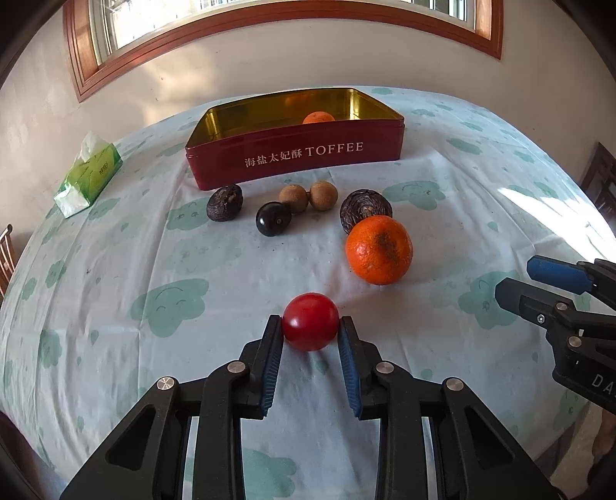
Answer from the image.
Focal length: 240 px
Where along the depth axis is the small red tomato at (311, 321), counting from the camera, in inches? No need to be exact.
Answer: 4in
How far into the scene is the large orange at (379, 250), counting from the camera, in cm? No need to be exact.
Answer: 12cm
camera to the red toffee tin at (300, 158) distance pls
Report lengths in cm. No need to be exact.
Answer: 22cm
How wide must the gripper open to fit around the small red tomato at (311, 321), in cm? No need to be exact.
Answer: 3cm
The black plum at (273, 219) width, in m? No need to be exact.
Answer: 0.03m
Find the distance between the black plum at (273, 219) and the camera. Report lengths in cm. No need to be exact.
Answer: 17cm
